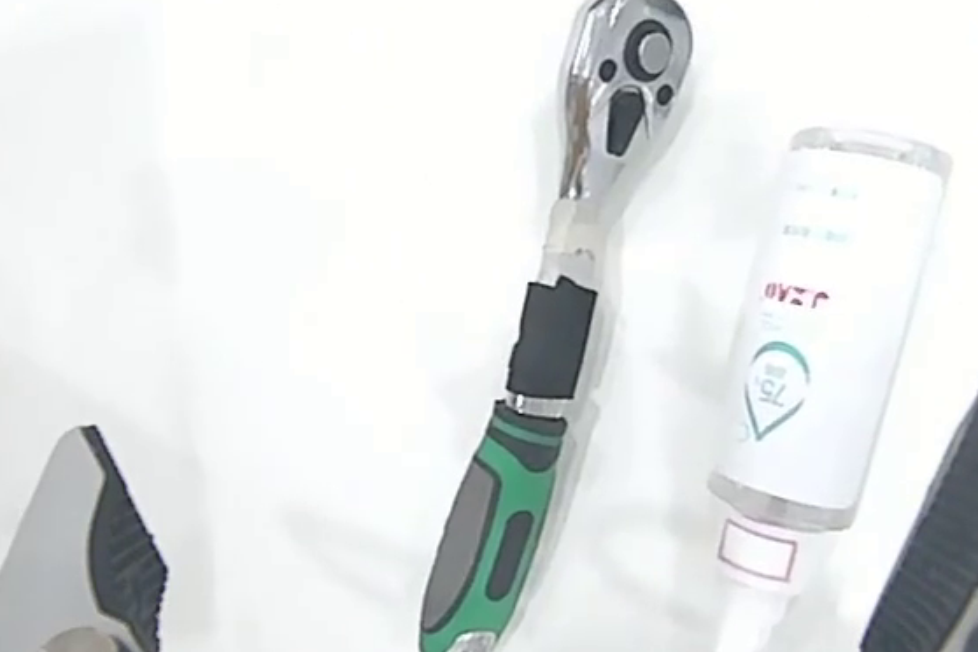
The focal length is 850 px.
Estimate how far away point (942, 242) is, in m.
0.23
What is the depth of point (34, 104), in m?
0.30
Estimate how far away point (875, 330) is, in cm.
20.5
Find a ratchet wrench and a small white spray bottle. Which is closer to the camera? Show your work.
Ratchet wrench: at (565, 330), depth ≈ 23.6 cm
Small white spray bottle: at (826, 330), depth ≈ 20.5 cm
Depths: 20.5 < 23.6
Answer: small white spray bottle
